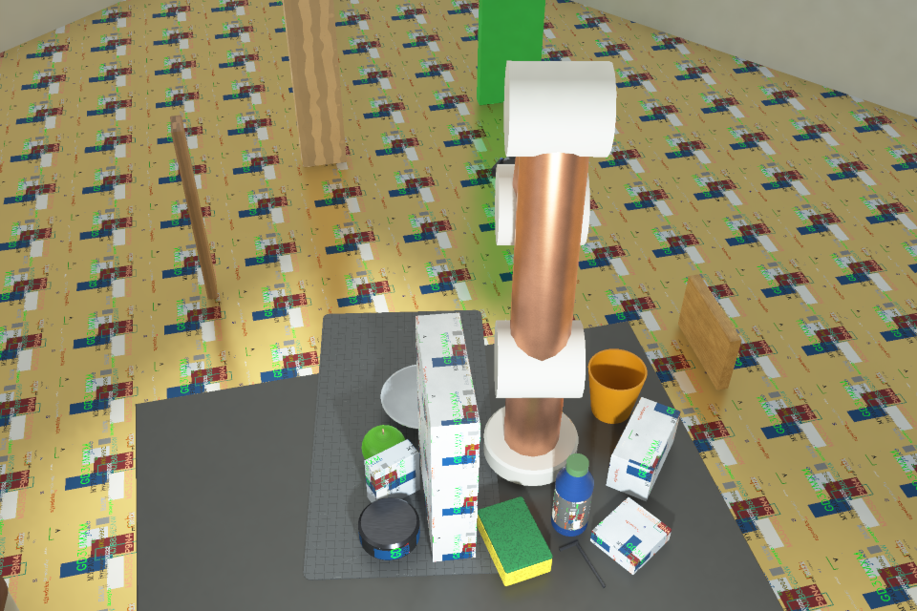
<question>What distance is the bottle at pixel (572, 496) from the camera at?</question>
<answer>approximately 132 cm</answer>
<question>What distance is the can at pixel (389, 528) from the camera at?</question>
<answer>approximately 135 cm</answer>
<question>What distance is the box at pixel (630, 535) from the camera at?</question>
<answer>approximately 136 cm</answer>
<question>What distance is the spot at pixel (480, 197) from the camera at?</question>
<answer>approximately 356 cm</answer>
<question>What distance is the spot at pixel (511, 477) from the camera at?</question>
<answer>approximately 144 cm</answer>
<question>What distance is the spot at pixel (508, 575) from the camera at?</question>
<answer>approximately 130 cm</answer>
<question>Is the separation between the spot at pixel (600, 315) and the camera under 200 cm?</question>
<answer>no</answer>
